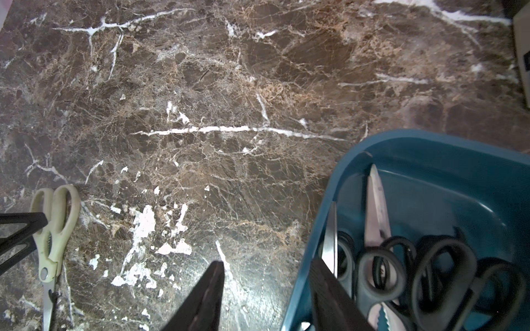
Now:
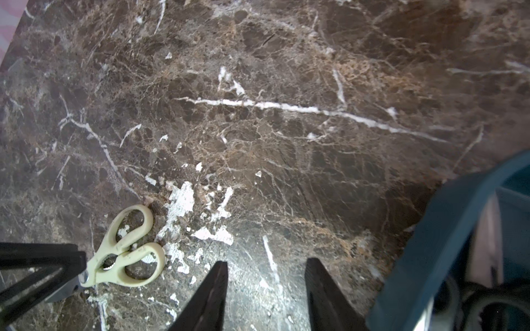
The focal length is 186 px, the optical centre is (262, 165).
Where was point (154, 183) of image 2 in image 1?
[119, 211]
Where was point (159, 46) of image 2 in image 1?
[114, 89]
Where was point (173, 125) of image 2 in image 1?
[131, 157]
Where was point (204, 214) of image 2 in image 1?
[164, 232]
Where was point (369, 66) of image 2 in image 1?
[282, 88]
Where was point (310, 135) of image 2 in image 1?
[245, 149]
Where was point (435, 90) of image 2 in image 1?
[332, 101]
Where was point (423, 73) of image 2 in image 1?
[322, 89]
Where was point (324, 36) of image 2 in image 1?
[247, 67]
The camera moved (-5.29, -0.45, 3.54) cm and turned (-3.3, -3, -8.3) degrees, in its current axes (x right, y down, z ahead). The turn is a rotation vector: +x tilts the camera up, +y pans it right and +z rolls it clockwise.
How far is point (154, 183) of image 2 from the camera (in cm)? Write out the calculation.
Same point in image 1: (119, 211)
Lens distortion: small
With the camera's turn undone = (119, 211) rotated by (3.3, 3, 8.3) degrees = (131, 179)
Parallax in x = 131 - 154 = -23 px
Pixels from centre = 131 - 262 = -131 px
Depth = (focal length × move right - pixels from centre × move ahead) / parallax = (186 × (-5.29) - (-131) × 3.54) / (-23) = (-983.94 - (-463.74)) / (-23) = -520.2 / (-23) = 22.6 cm
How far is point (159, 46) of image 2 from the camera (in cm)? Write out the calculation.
Same point in image 1: (114, 89)
Lens distortion: small, but non-square pixels can throw off triangulation
Depth ≈ 24.9 cm
